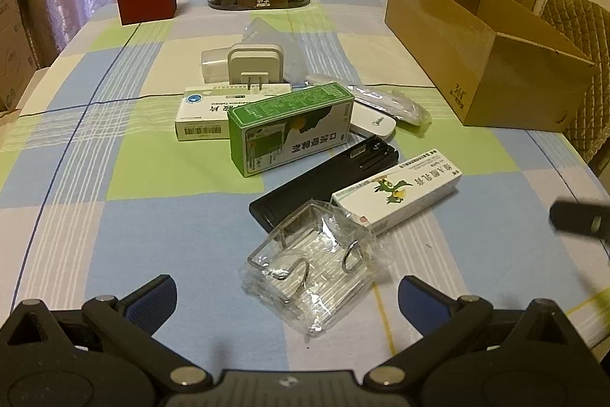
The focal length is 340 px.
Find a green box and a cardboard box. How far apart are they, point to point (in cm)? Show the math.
Green box: at (282, 129), depth ≈ 28.0 cm
Cardboard box: at (502, 67), depth ≈ 30.8 cm
Gap across the image ≈ 26.1 cm
Depth gap = 30.8 − 28.0 = 2.8 cm
Total distance = √(gap across the image² + depth gap²) = √(26.1² + 2.8²) = 26.2 cm
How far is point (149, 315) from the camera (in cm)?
10.5
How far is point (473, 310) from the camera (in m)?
0.081
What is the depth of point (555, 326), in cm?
6.5
